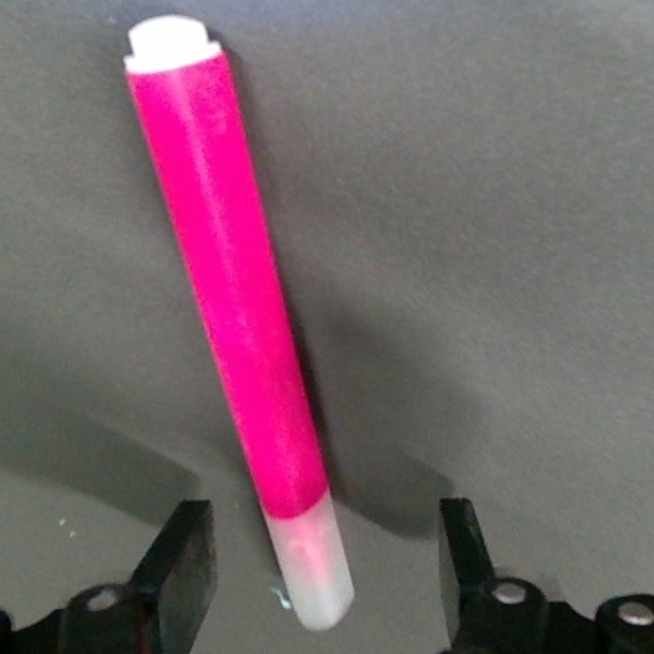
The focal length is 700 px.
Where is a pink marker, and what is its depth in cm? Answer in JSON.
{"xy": [180, 79], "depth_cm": 10.6}
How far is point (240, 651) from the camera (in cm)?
18.9
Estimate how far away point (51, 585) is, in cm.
18.0
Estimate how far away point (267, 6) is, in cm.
11.0
